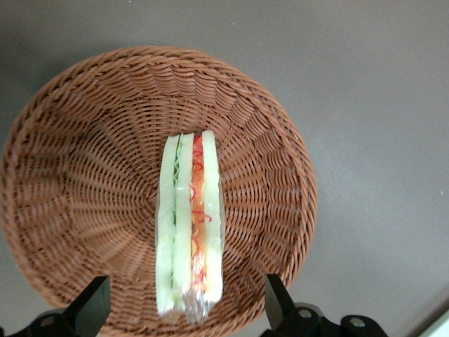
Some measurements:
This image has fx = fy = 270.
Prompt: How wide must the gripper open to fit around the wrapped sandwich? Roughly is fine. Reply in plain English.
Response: I'd put it at 5 centimetres.

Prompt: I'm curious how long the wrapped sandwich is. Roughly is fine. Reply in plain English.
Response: That's around 15 centimetres.

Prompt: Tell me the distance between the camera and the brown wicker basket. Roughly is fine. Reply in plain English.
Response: Approximately 28 centimetres.

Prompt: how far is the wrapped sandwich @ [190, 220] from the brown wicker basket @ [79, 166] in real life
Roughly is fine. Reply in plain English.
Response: About 15 centimetres.

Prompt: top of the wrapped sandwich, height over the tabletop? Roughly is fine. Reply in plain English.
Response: It reaches 13 centimetres.

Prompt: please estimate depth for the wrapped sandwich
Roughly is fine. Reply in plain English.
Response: Estimated at 21 centimetres.

